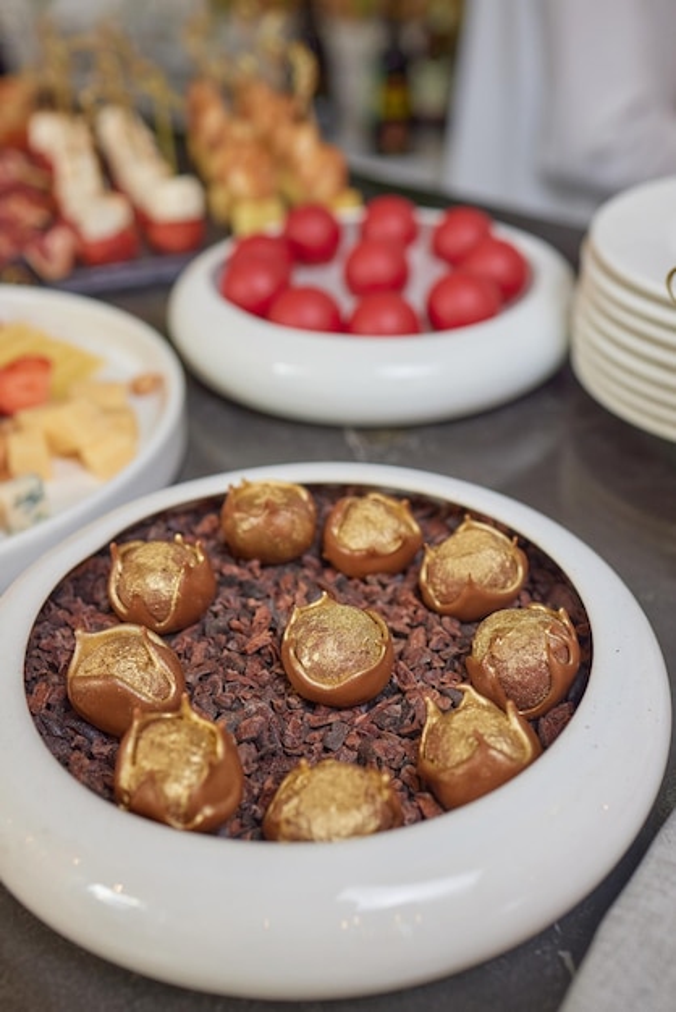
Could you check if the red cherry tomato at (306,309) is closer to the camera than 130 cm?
Yes

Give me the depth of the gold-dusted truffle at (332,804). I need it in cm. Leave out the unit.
51.0

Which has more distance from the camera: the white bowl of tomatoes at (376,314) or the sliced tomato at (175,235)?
sliced tomato

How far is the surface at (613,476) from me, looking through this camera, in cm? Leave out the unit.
71.2

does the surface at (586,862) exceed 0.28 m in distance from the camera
Yes

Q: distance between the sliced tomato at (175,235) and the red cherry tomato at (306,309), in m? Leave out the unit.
0.204

